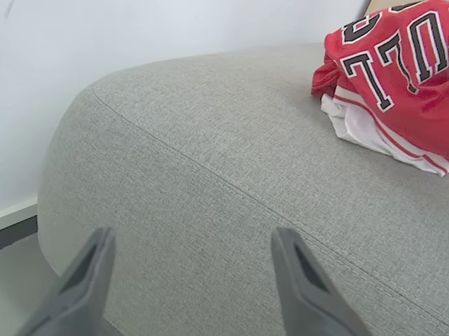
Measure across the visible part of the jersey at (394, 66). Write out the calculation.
Real size ≈ 13.8 cm
Edges: (390, 7), (401, 161)
Size in pixels = √((401 - 390)² + (161 - 7)²) = 154 px
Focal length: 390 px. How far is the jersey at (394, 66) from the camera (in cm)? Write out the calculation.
Distance = focal length × real size / size in pixels = 390 × 13.8 / 154 = 34.9 cm
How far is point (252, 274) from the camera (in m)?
0.310
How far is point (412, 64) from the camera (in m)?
0.329
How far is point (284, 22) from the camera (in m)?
0.932
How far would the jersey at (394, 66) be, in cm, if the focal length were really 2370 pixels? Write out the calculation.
Distance = focal length × real size / size in pixels = 2370 × 13.8 / 154 = 212.4 cm
